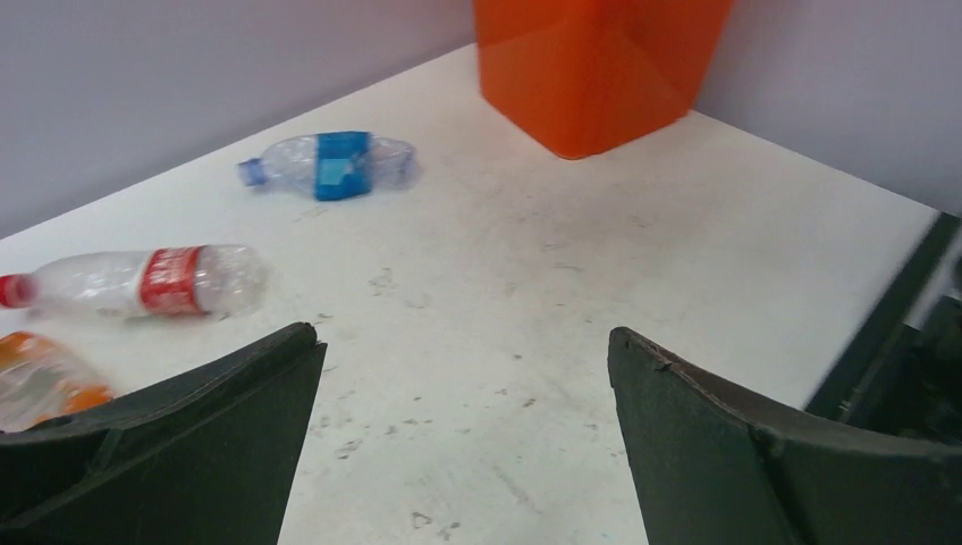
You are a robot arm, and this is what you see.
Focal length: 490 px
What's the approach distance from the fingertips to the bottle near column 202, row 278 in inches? 7.7 in
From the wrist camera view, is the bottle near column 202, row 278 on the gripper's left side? yes
